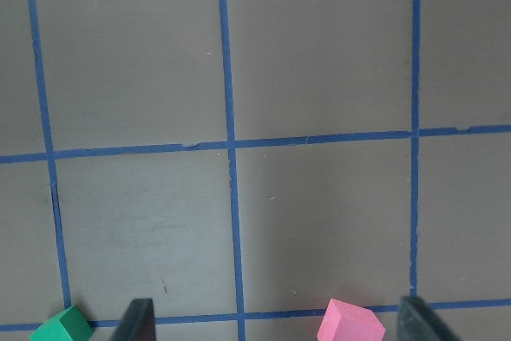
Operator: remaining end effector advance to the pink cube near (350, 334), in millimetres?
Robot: Only counting the approach direction, the pink cube near (350, 334) is forward of the fingertip plane by 308 millimetres.
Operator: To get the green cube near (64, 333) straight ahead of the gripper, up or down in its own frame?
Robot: In gripper coordinates, the vertical direction toward the green cube near (64, 333) is down.
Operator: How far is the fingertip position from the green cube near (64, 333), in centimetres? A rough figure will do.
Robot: The gap between the jaw tips and the green cube near (64, 333) is about 45 centimetres.
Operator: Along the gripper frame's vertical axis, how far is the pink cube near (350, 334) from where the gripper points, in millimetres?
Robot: The TCP, moving up or down in the tool frame to center on the pink cube near (350, 334), needs to go 184 millimetres down.
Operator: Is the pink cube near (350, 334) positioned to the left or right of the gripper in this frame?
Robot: To bring the tool in line with the pink cube near (350, 334), nudge it right.
